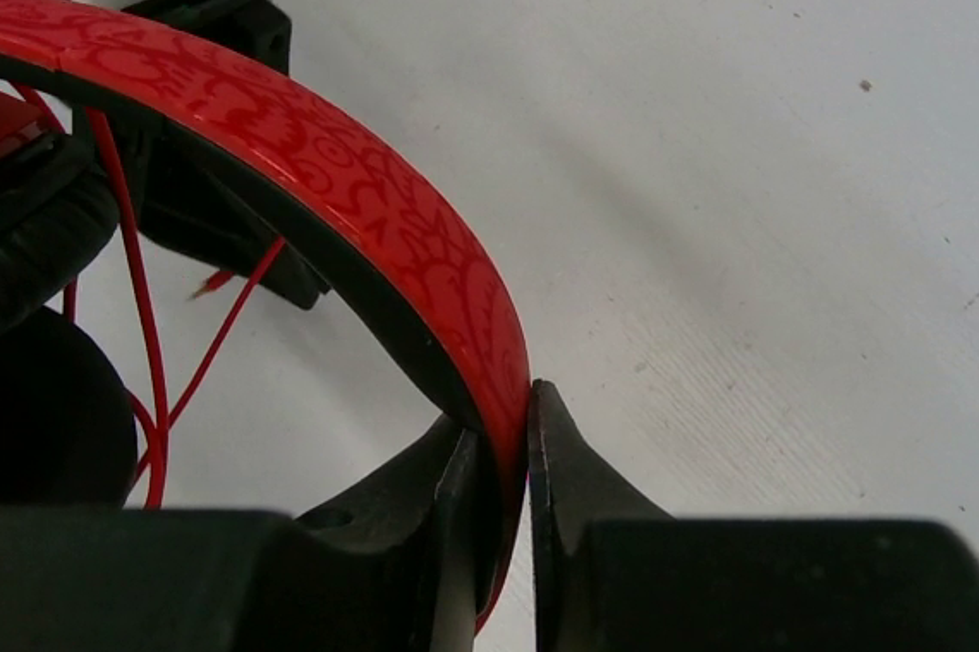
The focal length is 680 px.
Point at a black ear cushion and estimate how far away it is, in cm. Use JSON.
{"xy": [42, 253], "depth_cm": 12.1}
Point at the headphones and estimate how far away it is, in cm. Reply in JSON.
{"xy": [358, 213], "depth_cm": 9.8}
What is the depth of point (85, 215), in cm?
13.0
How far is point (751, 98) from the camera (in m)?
0.371
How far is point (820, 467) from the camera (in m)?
0.337
